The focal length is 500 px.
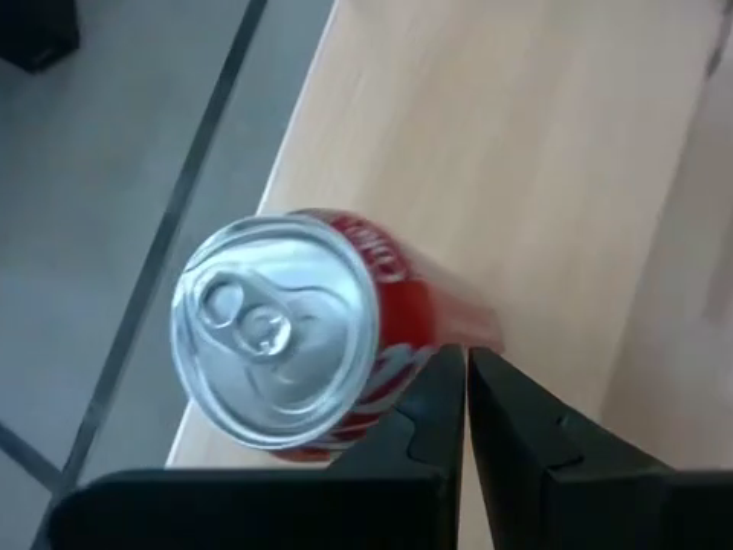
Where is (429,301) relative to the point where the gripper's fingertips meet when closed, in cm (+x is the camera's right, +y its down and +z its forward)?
(-0.7, -1.4, 1.1)

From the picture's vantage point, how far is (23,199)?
1.92 metres

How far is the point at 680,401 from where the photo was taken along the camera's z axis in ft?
0.69

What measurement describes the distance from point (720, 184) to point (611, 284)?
0.09 metres

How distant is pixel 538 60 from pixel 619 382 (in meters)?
0.16

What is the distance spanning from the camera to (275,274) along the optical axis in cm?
11.4

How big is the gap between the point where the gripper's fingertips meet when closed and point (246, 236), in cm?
5.8

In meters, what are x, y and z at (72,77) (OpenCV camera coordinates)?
(-1.068, -0.724, 1.929)

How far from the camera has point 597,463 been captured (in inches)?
2.18

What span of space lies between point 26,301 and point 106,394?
1.724 ft

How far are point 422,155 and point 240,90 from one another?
1.45 metres

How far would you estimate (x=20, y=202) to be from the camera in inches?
75.93

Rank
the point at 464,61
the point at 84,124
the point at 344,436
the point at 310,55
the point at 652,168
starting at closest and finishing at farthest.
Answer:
the point at 344,436
the point at 652,168
the point at 464,61
the point at 310,55
the point at 84,124

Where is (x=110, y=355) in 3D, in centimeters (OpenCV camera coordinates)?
(-77.2, 24.5, 158.7)

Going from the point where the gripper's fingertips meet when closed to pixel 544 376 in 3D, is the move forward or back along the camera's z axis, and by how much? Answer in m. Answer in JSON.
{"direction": "forward", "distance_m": 0.091}

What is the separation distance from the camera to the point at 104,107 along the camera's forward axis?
1.82 meters

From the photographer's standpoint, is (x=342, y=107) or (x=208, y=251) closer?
(x=208, y=251)

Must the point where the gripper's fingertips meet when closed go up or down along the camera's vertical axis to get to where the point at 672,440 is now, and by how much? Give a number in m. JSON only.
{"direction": "down", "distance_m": 0.055}

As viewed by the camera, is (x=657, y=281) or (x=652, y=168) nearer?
(x=652, y=168)

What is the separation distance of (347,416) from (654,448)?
0.591ft

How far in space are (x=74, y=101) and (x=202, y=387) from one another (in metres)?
2.15

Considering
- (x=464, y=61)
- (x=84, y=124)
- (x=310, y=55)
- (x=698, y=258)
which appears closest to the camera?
(x=698, y=258)

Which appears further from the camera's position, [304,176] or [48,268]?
[48,268]

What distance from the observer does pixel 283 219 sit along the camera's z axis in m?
0.12

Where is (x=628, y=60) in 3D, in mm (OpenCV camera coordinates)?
(114, -94, 205)

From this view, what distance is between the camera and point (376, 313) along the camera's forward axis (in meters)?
0.10

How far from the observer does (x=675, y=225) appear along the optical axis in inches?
8.81
